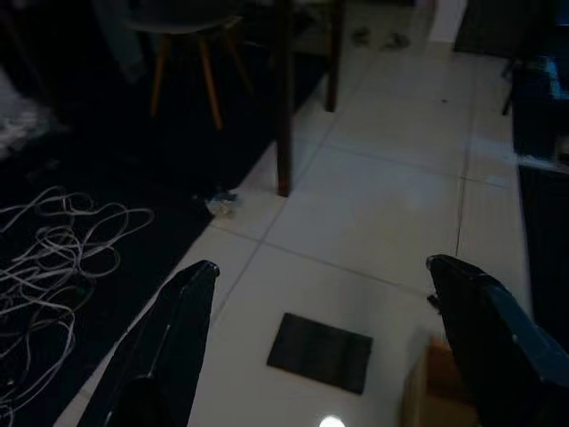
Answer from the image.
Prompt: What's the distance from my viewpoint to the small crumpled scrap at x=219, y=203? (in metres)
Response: 1.126 m

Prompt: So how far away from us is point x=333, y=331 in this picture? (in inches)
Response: 35.6 in

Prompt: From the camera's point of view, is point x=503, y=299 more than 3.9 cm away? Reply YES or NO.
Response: YES

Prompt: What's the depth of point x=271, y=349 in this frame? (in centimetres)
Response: 87.9 cm

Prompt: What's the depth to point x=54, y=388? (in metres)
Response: 0.829 m

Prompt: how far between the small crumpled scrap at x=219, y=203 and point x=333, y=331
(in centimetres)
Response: 50.7 cm

